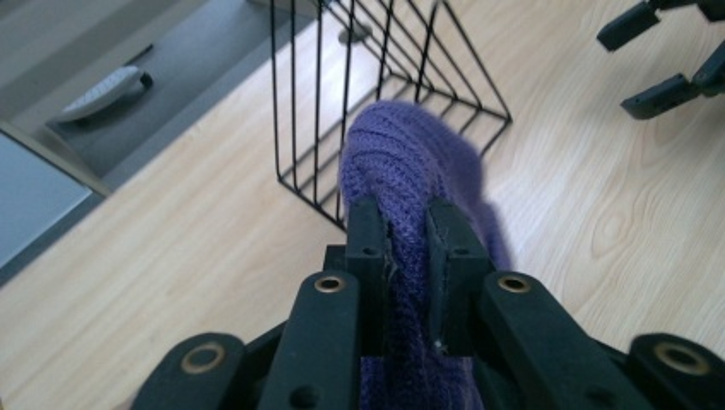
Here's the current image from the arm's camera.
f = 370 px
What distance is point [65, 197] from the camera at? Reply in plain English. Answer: Roughly 1235 mm.
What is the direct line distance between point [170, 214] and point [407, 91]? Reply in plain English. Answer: Estimated: 302 mm.
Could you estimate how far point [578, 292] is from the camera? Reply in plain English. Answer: 272 mm.
